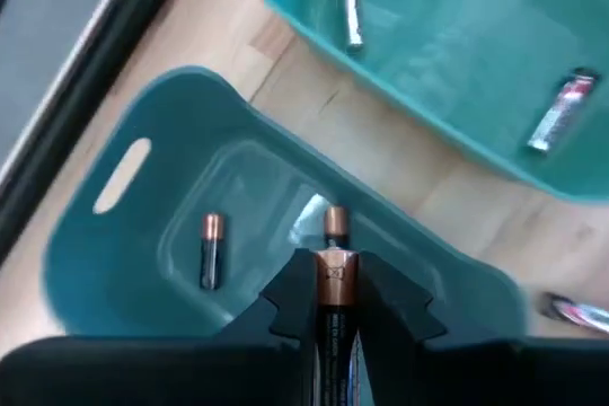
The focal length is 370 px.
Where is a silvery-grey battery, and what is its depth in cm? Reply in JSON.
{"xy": [576, 89], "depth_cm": 20.1}
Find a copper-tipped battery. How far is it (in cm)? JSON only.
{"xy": [213, 221], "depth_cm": 23.1}
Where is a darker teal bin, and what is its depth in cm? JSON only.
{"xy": [228, 165], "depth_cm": 23.8}
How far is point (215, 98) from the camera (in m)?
0.183
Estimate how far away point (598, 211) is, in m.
0.203
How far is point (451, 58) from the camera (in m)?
0.215
